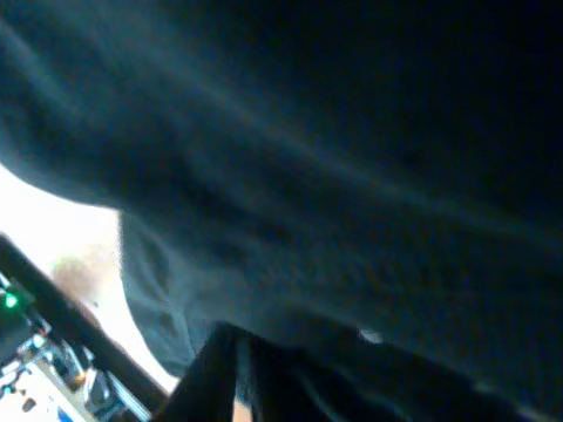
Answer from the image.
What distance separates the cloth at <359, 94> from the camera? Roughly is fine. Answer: Roughly 3in.
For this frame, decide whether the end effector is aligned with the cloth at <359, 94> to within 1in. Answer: No.
